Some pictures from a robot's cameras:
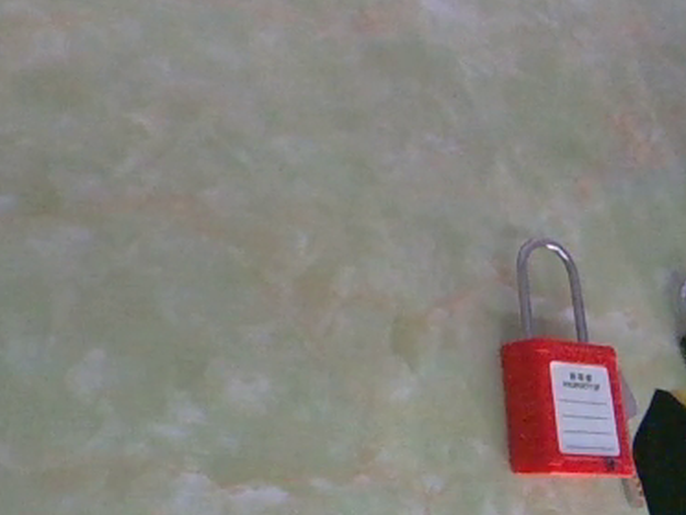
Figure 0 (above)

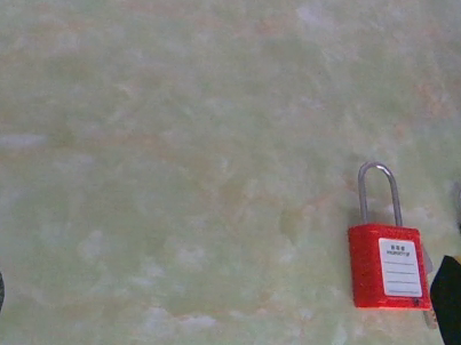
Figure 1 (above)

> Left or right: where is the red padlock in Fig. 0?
Right.
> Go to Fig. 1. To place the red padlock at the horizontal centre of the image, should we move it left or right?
Left.
